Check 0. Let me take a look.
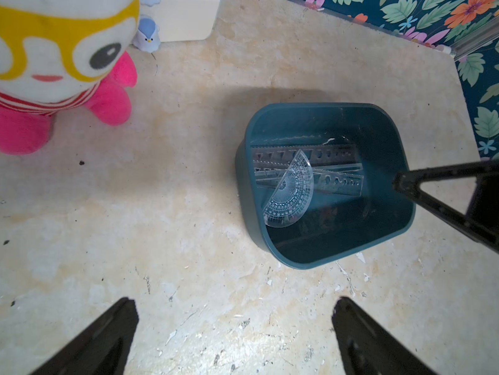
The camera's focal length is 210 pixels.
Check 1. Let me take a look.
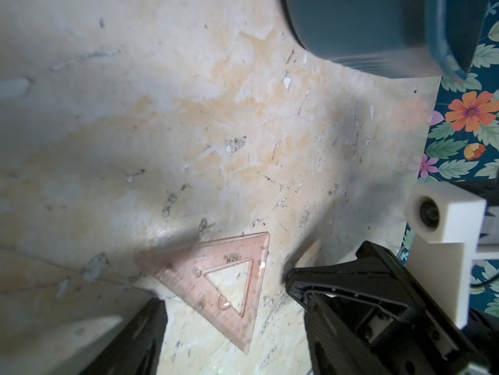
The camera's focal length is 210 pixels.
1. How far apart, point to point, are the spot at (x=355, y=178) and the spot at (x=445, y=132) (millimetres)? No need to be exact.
536
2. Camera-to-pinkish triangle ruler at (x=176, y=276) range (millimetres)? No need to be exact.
95
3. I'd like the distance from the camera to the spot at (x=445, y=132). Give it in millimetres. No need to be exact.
568
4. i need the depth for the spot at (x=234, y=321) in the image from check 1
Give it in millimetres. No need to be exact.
131
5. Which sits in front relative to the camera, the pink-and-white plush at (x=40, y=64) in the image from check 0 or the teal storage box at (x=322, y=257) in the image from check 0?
pink-and-white plush
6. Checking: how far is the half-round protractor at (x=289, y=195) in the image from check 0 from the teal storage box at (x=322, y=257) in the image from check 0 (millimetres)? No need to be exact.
88
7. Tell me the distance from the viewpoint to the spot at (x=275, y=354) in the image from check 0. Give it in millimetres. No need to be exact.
251
